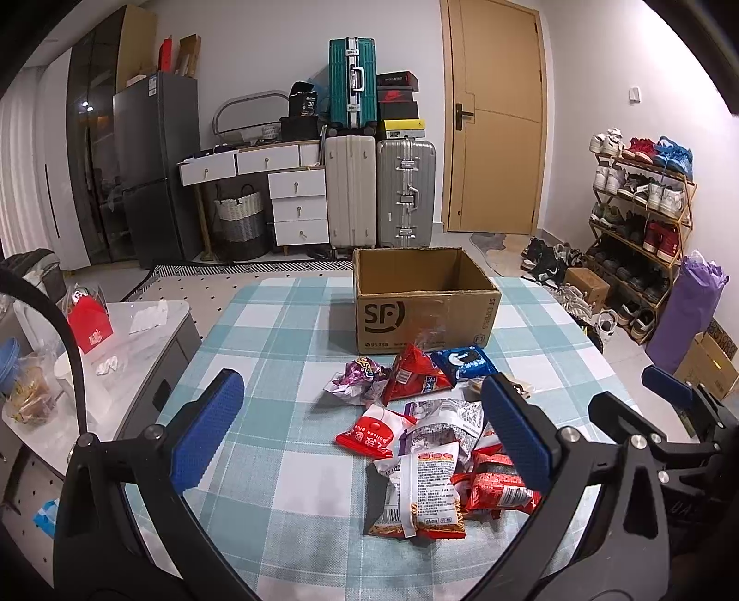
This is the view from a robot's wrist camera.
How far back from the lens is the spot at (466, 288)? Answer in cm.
Estimated at 56.1 centimetres.
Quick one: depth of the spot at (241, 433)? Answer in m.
Maybe 0.346 metres.
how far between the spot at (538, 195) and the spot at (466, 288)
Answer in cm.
About 259.7 centimetres, straight-line.
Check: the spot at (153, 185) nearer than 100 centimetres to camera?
no
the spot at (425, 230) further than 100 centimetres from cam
yes
